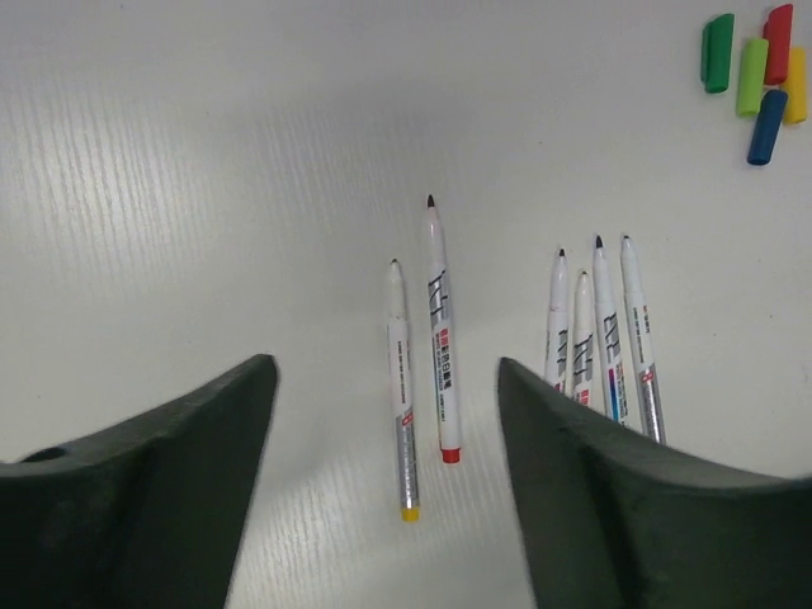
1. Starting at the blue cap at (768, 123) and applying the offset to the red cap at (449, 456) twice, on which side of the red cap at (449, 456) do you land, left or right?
Left.
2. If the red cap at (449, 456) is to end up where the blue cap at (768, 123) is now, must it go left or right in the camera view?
Right.
